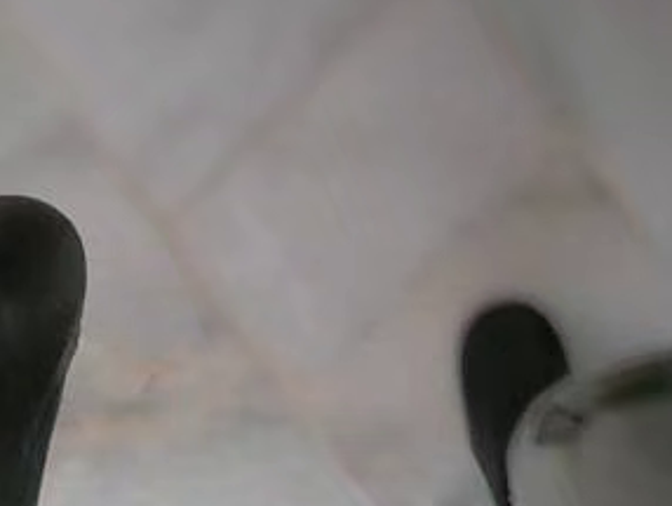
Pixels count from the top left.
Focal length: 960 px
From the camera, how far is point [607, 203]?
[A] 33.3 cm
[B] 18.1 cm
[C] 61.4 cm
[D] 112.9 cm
[C]
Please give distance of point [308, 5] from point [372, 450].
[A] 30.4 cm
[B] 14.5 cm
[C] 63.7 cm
[A]
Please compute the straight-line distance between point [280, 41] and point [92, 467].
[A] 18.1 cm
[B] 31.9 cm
[B]
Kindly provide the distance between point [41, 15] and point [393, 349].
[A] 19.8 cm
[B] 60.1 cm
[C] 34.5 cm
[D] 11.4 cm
[C]
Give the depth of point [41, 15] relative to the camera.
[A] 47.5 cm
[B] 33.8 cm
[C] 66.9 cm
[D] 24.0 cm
[C]
